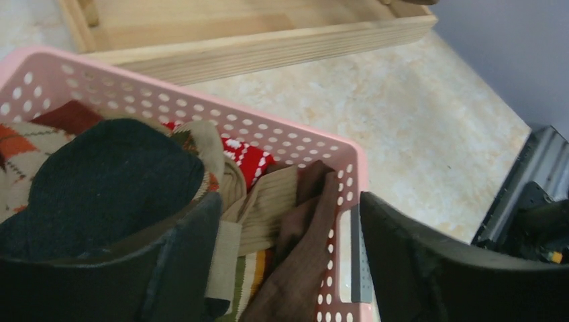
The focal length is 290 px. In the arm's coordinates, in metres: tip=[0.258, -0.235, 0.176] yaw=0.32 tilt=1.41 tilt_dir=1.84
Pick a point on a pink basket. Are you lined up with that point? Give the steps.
Pink basket: at (48, 77)
Spot straight below the gripper: (242, 250)
Gap right in the image ≈ -0.174 m
Gap up in the image ≈ 0.114 m
Image right, in the arm's axes = (cos(yaw), sin(yaw)) = (cos(0.32), sin(0.32)) = (0.949, 0.315)
Image up, in the arm's axes = (-sin(yaw), cos(yaw)) = (-0.315, 0.949)
Move = gap right × image right + gap up × image up = -0.174 × (0.949, 0.315) + 0.114 × (-0.315, 0.949) = (-0.201, 0.053) m
Goal = tip + move = (0.258, -0.235) + (-0.201, 0.053) = (0.057, -0.182) m
Length of the move = √((-0.201)² + 0.053²) = 0.208 m
Lined up (within 0.02 m)? 0.208 ≥ 0.02, so no
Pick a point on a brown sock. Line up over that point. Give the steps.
Brown sock: at (283, 302)
Spot straight below the gripper: (242, 250)
Gap right in the image ≈ 0.039 m
Gap up in the image ≈ -0.038 m
Image right, in the arm's axes = (cos(yaw), sin(yaw)) = (cos(0.32), sin(0.32)) = (0.949, 0.315)
Image up, in the arm's axes = (-sin(yaw), cos(yaw)) = (-0.315, 0.949)
Move = gap right × image right + gap up × image up = 0.039 × (0.949, 0.315) + (-0.038) × (-0.315, 0.949) = (0.049, -0.024) m
Goal = tip + move = (0.258, -0.235) + (0.049, -0.024) = (0.307, -0.259) m
Length of the move = √(0.049² + (-0.024)²) = 0.055 m
Lined up already (within 0.02 m)? 0.055 ≥ 0.02, so no
